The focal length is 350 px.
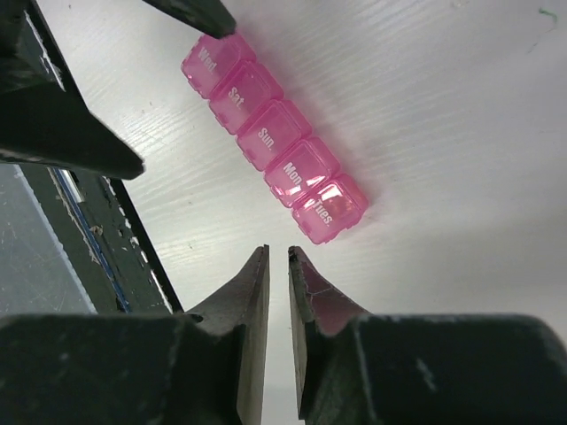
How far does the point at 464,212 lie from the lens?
0.191 metres

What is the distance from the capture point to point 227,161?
0.248 metres

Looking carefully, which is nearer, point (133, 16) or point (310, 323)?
point (310, 323)

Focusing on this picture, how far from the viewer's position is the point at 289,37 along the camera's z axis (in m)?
0.201

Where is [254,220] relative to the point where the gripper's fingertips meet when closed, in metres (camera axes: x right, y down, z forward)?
(-0.019, -0.012, 0.105)

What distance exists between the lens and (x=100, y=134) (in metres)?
0.160

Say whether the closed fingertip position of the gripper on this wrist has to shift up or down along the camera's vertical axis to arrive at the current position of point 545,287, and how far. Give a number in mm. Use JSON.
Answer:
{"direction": "down", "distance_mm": 23}

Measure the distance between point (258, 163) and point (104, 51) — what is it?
0.537 ft

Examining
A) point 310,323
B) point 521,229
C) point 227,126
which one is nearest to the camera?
point 310,323

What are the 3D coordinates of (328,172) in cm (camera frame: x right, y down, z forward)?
(2.5, -2.3, 19.4)

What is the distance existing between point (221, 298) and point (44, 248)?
387mm

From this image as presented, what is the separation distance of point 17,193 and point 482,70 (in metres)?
0.440

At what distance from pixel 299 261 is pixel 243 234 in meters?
0.146

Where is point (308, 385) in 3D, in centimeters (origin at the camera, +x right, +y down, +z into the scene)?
(0.5, 3.3, 6.6)

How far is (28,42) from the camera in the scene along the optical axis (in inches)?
11.57

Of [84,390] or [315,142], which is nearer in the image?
[84,390]

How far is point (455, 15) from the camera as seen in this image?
0.165 metres

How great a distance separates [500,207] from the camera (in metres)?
0.183

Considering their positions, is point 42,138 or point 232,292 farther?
point 42,138

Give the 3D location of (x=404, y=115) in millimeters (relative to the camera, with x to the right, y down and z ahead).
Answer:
(66, -54, 188)

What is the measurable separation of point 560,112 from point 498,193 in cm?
4.5

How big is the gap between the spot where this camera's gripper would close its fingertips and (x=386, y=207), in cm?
9.0

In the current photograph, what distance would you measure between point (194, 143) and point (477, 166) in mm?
186

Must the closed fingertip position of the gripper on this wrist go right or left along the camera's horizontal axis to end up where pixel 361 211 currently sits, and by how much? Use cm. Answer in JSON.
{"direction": "right", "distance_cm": 4.6}

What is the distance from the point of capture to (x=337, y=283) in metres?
0.241

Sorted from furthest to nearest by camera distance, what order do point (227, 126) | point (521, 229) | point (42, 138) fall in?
point (227, 126) > point (521, 229) > point (42, 138)

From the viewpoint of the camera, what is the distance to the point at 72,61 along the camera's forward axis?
283 millimetres
